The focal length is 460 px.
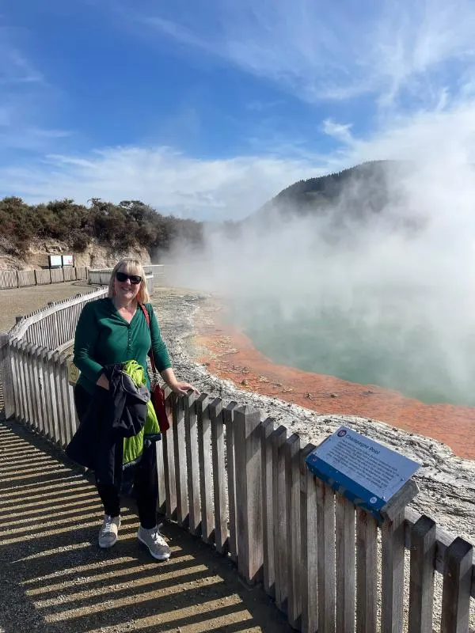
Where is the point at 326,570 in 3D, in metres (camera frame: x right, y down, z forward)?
(0.44, 1.24, 2.24)

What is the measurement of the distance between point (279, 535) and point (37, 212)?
3775 cm

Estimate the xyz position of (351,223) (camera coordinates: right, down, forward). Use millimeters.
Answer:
(17691, -14485, 71500)

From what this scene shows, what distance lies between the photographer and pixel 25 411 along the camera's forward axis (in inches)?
205

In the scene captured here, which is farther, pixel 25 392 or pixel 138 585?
pixel 25 392

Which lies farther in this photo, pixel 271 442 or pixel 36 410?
pixel 36 410

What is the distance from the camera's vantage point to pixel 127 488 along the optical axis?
2.91 meters

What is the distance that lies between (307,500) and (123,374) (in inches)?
47.9

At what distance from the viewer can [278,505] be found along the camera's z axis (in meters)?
2.50

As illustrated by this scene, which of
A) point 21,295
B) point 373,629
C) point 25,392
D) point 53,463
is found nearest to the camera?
point 373,629

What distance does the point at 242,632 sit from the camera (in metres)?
2.39

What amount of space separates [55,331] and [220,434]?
24.3 feet

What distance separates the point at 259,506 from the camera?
8.76 feet

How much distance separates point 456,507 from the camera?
4.03 meters

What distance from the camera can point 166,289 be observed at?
2527 centimetres

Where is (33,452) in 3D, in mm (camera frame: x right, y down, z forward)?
(-2012, 1340, 4531)

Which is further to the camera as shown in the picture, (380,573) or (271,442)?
(380,573)

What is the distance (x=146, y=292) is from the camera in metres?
2.94

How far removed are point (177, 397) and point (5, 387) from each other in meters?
3.20

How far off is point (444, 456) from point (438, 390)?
4.45m

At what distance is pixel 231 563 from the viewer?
115 inches

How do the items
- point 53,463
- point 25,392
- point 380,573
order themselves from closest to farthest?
point 380,573
point 53,463
point 25,392

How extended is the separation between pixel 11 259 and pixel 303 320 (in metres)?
22.1
